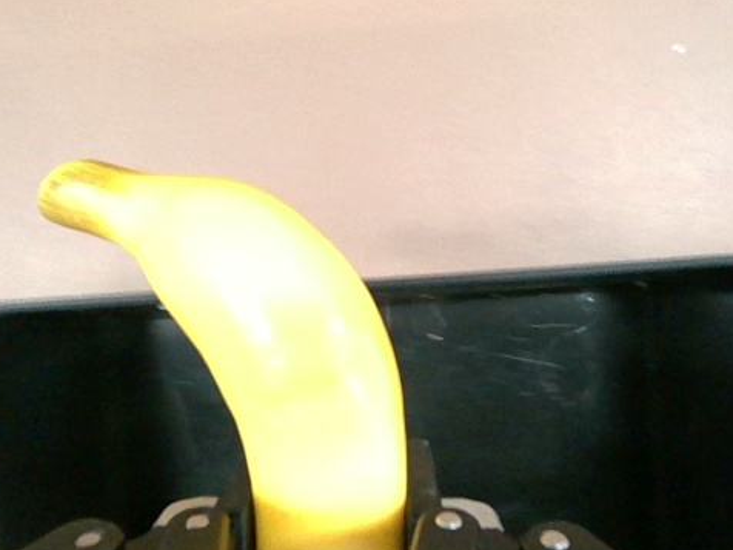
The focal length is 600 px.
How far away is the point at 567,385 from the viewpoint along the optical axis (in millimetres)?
324

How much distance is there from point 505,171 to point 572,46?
78 mm

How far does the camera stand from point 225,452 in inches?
12.99

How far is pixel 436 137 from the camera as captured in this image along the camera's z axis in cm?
32.6

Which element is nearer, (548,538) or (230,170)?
(548,538)

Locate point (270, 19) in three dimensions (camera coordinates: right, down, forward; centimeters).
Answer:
(-5.3, -14.1, 32.8)

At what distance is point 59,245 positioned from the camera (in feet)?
1.097

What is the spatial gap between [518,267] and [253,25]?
0.198 metres

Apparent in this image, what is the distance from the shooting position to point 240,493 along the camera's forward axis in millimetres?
134

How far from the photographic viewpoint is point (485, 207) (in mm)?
326

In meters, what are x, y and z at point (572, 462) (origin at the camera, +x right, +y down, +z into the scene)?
(0.113, 0.103, 0.325)

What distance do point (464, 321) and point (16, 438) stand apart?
0.219 m

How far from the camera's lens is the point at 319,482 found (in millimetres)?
118

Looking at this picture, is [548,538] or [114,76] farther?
[114,76]

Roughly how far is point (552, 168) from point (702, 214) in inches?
3.40

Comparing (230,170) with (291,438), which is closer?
(291,438)

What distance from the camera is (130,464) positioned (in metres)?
0.329

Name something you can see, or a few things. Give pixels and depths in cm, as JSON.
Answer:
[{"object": "banana", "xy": [291, 370], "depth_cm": 11.6}, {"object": "tray", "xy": [570, 402], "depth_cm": 32.5}]
